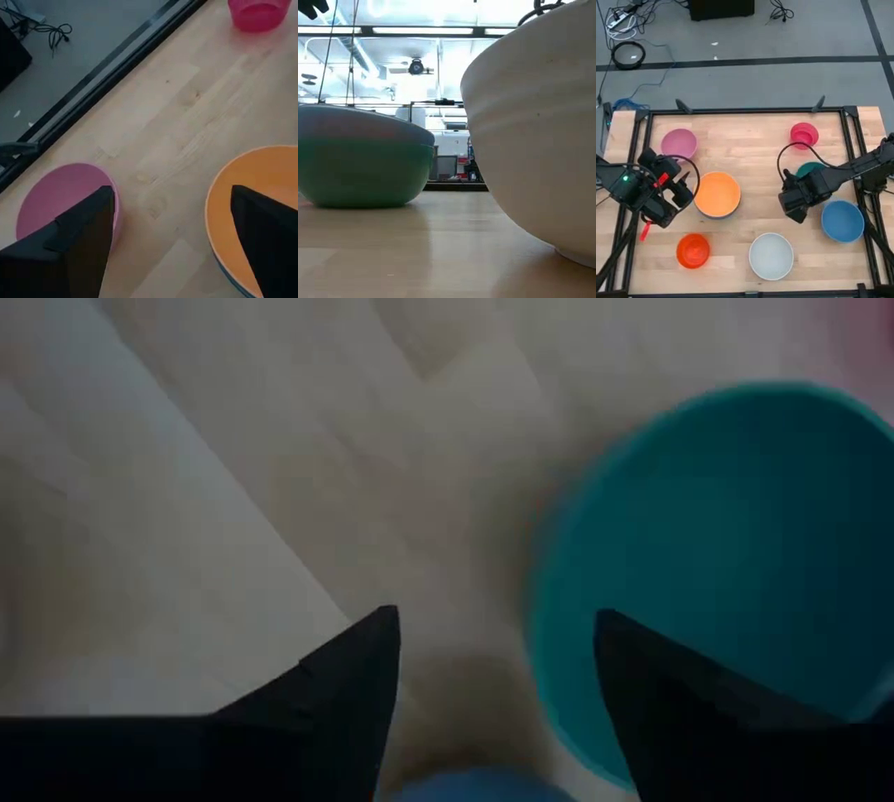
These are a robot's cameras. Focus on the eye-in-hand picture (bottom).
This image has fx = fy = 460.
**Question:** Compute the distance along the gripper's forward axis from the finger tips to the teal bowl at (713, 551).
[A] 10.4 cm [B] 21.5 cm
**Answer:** [A]

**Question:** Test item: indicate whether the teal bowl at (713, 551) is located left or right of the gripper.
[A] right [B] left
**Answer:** [A]

